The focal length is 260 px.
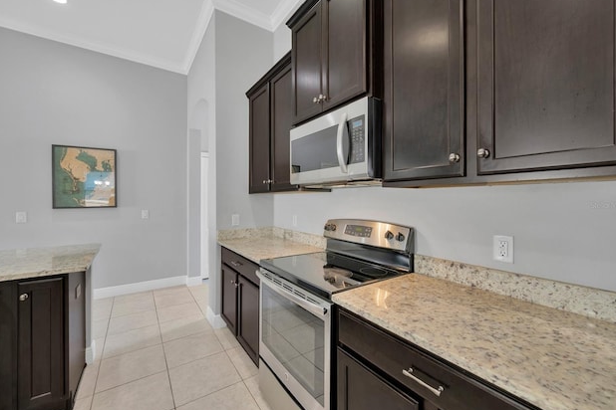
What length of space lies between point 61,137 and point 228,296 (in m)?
2.87

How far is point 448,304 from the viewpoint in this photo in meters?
1.08

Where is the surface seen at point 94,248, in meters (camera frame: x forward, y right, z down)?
(2.21, -1.79, 0.36)

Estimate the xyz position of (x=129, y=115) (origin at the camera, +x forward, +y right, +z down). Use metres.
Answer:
(3.57, -2.42, -1.21)

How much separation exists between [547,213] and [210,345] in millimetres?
2608

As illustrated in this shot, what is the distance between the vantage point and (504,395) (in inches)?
25.8

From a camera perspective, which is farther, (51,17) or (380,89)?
(51,17)

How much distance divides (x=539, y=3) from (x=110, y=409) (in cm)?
289

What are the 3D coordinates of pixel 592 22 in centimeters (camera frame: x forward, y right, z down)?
(72, 77, -50)

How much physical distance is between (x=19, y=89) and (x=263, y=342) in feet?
12.8

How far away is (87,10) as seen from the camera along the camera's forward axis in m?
2.73

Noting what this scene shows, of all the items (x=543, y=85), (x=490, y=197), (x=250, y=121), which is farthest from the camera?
(x=250, y=121)

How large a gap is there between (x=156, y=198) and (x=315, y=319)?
133 inches

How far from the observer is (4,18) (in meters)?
2.84

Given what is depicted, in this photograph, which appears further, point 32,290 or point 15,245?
point 15,245

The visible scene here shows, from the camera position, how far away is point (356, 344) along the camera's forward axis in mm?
1077

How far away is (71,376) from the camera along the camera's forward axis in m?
1.71

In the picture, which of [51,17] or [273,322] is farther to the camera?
[51,17]

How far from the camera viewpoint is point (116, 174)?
11.4 ft

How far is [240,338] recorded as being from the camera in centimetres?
225

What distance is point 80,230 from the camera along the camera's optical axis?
3288mm

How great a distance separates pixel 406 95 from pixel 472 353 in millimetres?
1024

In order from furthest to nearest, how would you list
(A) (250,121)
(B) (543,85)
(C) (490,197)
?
1. (A) (250,121)
2. (C) (490,197)
3. (B) (543,85)
